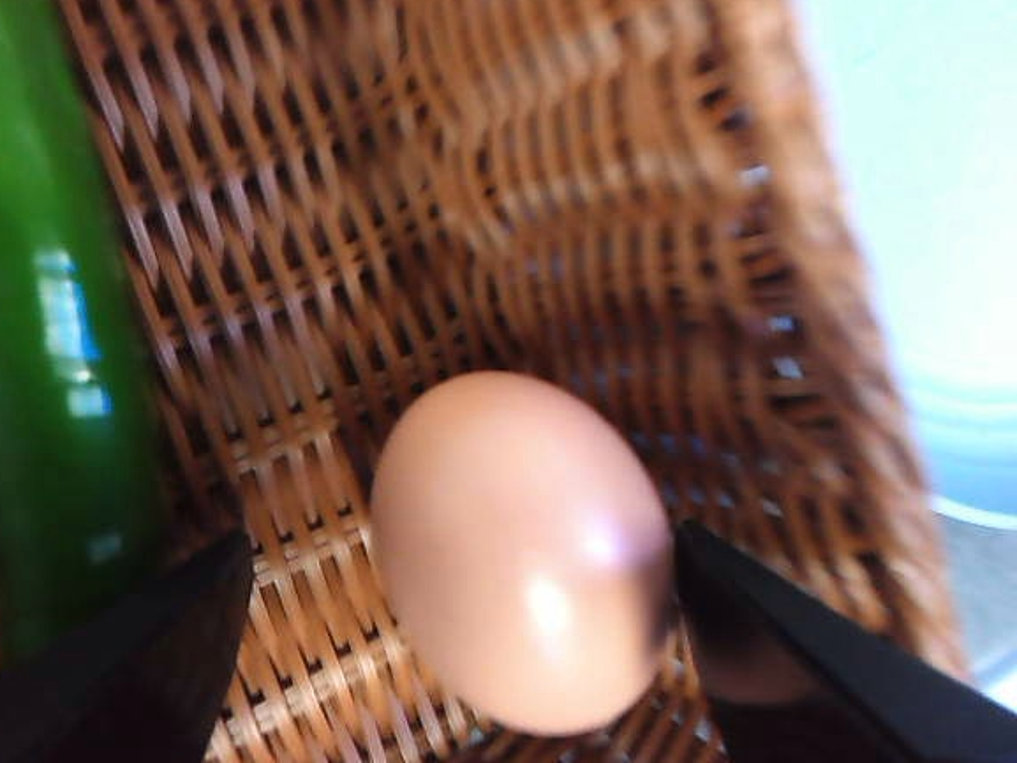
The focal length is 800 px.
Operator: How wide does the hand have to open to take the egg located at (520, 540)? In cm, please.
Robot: 4.4 cm
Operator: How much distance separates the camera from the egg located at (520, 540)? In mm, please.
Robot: 109 mm
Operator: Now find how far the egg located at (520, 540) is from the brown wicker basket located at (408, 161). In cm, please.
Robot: 6.8 cm
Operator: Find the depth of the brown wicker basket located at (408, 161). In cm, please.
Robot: 13.9 cm
